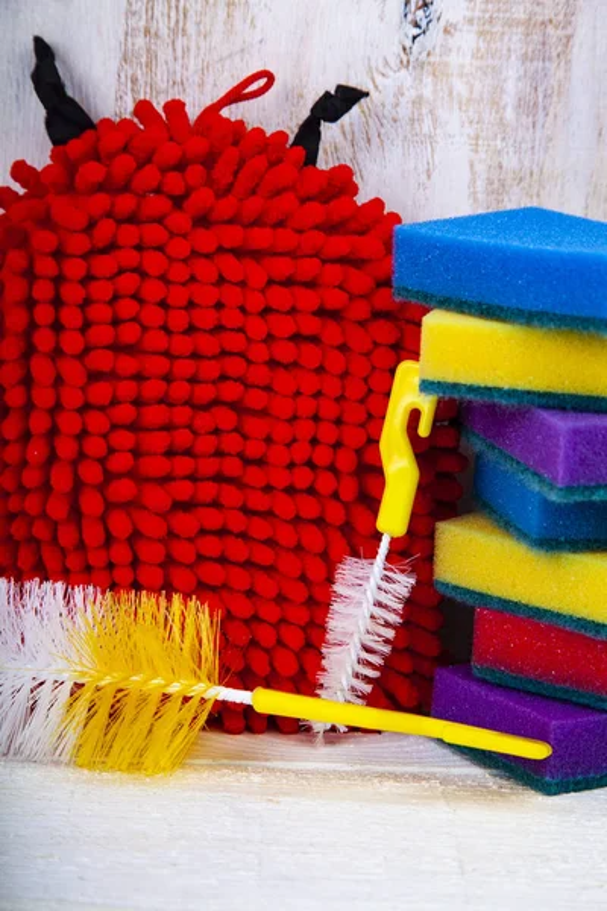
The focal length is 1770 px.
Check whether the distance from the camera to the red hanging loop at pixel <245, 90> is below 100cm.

yes

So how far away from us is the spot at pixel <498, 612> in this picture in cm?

56.7

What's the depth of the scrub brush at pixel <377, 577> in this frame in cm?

58.3

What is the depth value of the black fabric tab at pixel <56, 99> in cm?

59.6

